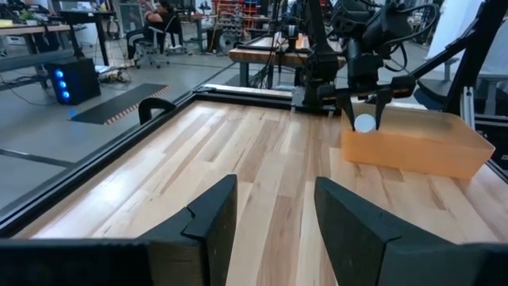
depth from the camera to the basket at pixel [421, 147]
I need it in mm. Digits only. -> 461
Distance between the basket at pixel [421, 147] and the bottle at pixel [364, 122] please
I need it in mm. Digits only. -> 107
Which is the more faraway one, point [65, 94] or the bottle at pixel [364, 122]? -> point [65, 94]
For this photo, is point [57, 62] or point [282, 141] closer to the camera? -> point [282, 141]
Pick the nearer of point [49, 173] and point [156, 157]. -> point [156, 157]
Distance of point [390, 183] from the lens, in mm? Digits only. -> 457
